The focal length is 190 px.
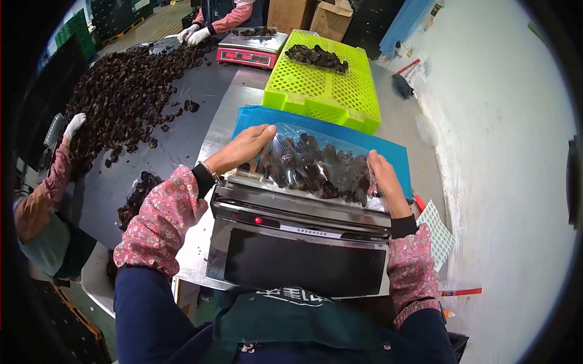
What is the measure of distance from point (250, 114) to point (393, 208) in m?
0.398

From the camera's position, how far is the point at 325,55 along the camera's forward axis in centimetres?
54.1

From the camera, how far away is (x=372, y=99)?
55.1 centimetres

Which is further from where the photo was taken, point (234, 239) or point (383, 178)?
point (234, 239)

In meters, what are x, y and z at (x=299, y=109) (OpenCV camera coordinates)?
(0.008, -0.207, 0.501)

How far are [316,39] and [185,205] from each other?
0.826m

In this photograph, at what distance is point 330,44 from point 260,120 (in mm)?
554

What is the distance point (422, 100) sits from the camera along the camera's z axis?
0.889 metres

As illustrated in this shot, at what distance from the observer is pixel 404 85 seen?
0.890 metres

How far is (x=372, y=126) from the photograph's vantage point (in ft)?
1.746

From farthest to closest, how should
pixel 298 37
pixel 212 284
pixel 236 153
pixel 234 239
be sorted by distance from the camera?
pixel 298 37 → pixel 212 284 → pixel 234 239 → pixel 236 153

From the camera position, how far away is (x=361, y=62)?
2.117 feet

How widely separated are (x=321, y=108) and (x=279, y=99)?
0.425 ft

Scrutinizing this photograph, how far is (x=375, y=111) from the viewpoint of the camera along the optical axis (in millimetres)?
531

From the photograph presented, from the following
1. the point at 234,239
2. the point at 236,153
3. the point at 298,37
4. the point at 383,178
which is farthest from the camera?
the point at 298,37

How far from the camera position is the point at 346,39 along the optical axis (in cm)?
128.7

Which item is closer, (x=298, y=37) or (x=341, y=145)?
(x=341, y=145)

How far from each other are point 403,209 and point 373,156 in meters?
0.126

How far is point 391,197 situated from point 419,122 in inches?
29.26

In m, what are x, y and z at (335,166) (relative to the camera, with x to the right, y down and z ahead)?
(0.078, -0.032, 0.374)

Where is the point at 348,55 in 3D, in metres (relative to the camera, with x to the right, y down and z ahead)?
(0.223, -0.548, 0.646)

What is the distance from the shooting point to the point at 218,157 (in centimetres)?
28.7

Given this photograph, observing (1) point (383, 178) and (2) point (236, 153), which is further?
(1) point (383, 178)
